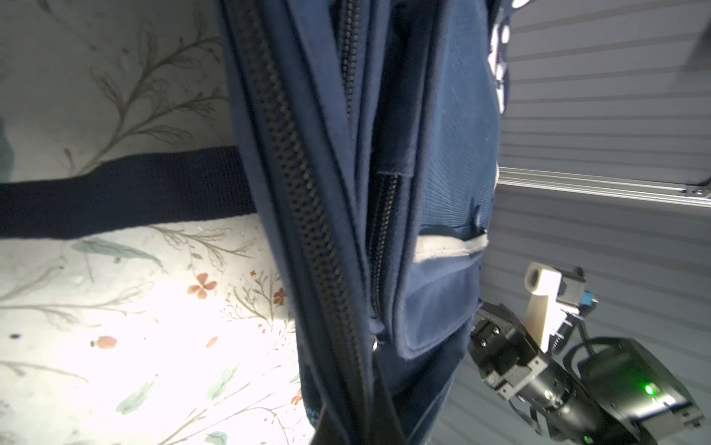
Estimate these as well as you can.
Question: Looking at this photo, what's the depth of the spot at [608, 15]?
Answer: 367 mm

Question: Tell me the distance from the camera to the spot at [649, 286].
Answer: 601 mm

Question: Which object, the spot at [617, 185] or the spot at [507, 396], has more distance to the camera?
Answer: The spot at [617, 185]

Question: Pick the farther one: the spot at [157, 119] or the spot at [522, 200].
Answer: The spot at [522, 200]

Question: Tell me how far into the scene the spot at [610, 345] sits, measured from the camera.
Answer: 274 mm

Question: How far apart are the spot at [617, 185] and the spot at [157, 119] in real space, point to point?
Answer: 977 mm

